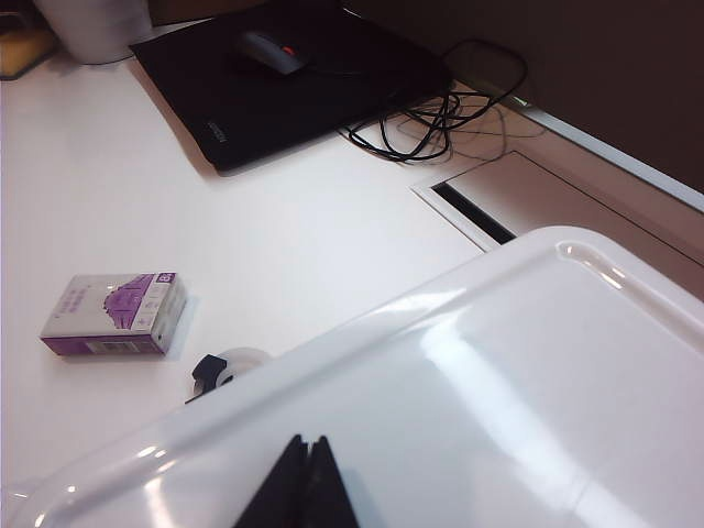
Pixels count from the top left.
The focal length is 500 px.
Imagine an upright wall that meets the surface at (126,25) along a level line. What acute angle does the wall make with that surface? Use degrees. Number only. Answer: 5
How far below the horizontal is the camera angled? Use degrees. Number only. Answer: 45
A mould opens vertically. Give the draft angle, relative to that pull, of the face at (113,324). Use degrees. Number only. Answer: 84
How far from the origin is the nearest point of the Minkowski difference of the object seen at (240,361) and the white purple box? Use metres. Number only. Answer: 0.036
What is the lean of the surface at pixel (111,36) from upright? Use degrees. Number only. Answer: 4
